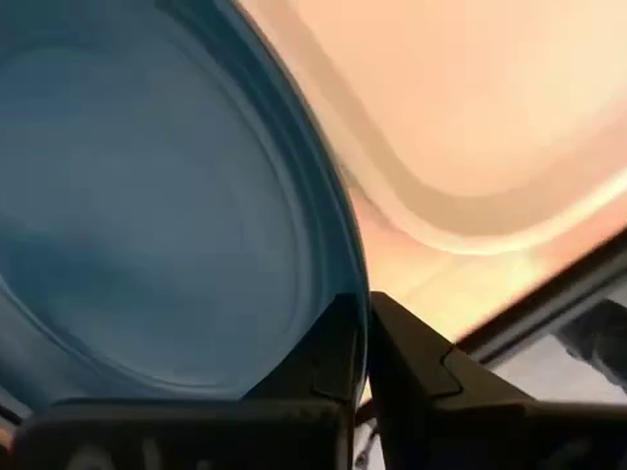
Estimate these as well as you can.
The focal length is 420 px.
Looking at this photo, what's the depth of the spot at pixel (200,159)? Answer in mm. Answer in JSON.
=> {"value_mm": 112}
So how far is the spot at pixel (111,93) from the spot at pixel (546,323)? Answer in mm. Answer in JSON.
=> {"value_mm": 215}
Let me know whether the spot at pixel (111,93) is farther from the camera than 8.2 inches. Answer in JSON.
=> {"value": false}
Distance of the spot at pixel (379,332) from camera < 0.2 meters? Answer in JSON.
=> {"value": true}
